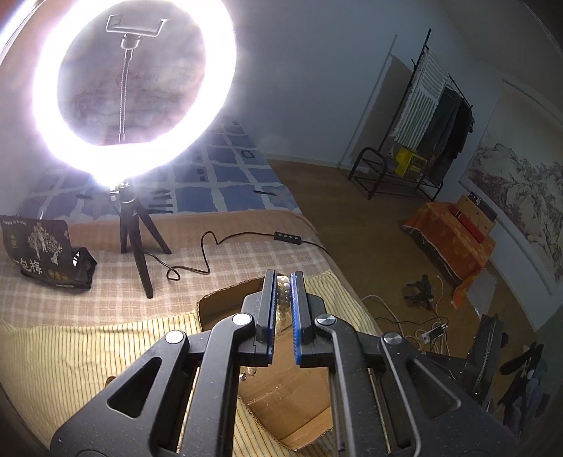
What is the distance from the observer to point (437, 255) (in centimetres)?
127.5

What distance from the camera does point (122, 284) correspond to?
0.309 m

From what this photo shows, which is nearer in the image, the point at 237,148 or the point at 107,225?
the point at 107,225

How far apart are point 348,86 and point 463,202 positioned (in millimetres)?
1368

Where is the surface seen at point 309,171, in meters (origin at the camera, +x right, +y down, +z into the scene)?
(0.233, -0.436, 1.820)

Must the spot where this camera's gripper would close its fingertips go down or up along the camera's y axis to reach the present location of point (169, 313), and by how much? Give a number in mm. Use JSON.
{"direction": "down", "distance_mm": 119}

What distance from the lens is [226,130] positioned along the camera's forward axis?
1.120m

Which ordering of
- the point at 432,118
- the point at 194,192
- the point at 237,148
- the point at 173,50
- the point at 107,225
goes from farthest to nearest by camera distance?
the point at 432,118
the point at 237,148
the point at 194,192
the point at 107,225
the point at 173,50

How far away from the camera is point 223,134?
107.0 centimetres

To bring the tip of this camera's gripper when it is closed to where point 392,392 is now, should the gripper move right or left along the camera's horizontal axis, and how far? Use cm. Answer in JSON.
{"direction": "right", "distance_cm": 3.4}

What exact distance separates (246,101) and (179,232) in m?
1.265

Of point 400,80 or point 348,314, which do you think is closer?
point 348,314

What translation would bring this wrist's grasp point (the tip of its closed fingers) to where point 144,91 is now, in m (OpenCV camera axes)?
(-0.154, -0.181, 0.042)

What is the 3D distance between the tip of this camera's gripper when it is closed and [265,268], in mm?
332

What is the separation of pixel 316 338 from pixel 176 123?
25.9 cm

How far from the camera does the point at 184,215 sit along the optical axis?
1.636ft

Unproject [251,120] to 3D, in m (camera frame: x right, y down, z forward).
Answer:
(-0.227, -0.753, 1.479)

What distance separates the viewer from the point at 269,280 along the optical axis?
10.9 centimetres

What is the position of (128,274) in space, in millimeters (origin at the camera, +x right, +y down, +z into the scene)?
(-292, 100, 330)

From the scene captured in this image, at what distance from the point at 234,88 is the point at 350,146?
1.231 m

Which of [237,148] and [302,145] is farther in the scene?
[302,145]

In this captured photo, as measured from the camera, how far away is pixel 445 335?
0.794 meters

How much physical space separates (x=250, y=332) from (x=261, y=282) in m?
0.297

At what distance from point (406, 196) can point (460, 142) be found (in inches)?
36.87

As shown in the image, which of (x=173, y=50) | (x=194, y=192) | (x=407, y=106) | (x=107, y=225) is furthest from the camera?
(x=407, y=106)

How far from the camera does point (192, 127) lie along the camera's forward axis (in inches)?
9.10

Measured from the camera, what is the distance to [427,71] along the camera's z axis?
1179 millimetres
